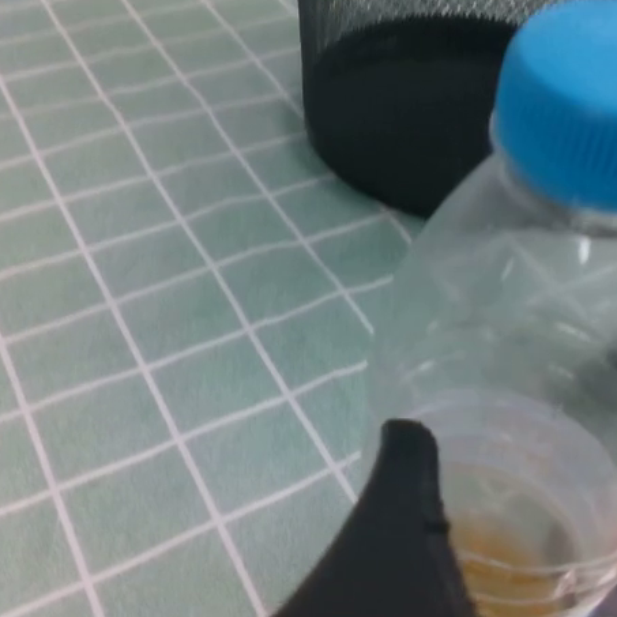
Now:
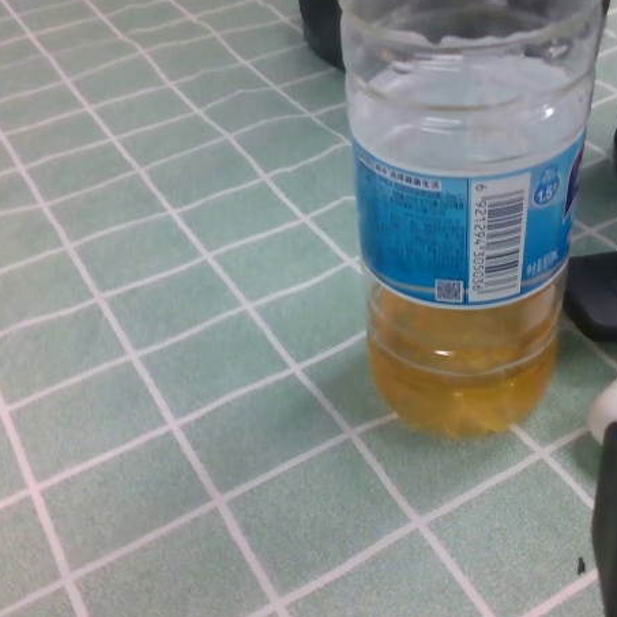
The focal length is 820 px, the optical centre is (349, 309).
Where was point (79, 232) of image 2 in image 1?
[39, 390]
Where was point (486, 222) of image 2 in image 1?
out of view
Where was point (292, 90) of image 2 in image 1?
[286, 201]
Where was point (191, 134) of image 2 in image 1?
[171, 256]
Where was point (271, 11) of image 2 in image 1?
[270, 81]
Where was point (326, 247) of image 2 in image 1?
[309, 440]
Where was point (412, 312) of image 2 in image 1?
out of view
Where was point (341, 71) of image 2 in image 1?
[339, 181]
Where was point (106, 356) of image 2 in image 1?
[58, 579]
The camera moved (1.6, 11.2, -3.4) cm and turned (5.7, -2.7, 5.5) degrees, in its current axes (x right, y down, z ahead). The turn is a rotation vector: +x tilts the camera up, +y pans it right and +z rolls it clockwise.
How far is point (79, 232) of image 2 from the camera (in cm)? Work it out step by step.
In image 1: (39, 390)
Lens distortion: small
Corrected for the turn = (39, 390) rotated by (-5.7, 2.7, -5.5) degrees = (91, 499)
Shift in y = 499 - 232 = 267 px
Pixels from centre = 499 - 309 = 190 px
Depth = (focal length * move down - pixels from centre * move ahead) / shift = (820 * 11.2 - 190 * (-3.4)) / 267 = (9184 - (-646)) / 267 = 9830 / 267 = 36.8 cm
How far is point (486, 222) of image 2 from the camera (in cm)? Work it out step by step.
In image 1: out of view, so can't triangulate
Estimated depth: about 21.2 cm
